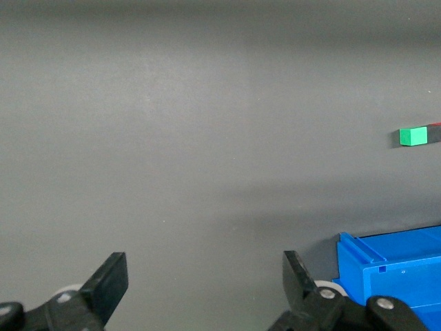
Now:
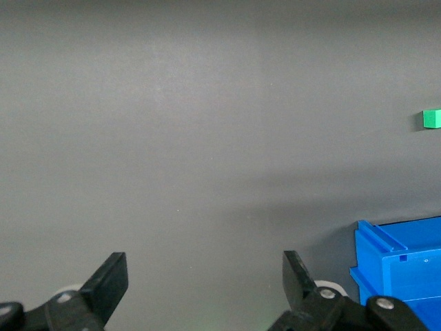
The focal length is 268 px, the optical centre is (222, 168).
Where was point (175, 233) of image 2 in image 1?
[160, 244]
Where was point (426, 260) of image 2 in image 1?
[403, 271]
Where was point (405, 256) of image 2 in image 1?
[384, 267]
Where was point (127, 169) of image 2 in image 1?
[114, 178]
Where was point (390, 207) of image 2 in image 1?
[370, 220]
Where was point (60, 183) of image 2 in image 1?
[43, 192]
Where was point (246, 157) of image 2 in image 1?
[233, 169]
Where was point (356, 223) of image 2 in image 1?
[338, 235]
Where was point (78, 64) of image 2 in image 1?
[67, 72]
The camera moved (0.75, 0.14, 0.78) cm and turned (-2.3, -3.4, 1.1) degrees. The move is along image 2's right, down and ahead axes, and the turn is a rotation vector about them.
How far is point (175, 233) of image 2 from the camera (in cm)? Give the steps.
Match in image 1: (160, 244)
Lens distortion: small
Without the rotation = (160, 244) rotated by (2.3, 3.4, -1.1) degrees = (178, 233)
Shift in x = 178 - 175 = 3 px, too small to triangulate
Depth ≈ 61.9 cm
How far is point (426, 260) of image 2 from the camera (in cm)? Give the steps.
Match in image 1: (403, 271)
Lens distortion: small
Without the rotation = (403, 271) rotated by (2.3, 3.4, -1.1) degrees = (426, 259)
Shift in y = 259 - 260 = -1 px, too small to triangulate
Depth ≈ 60.6 cm
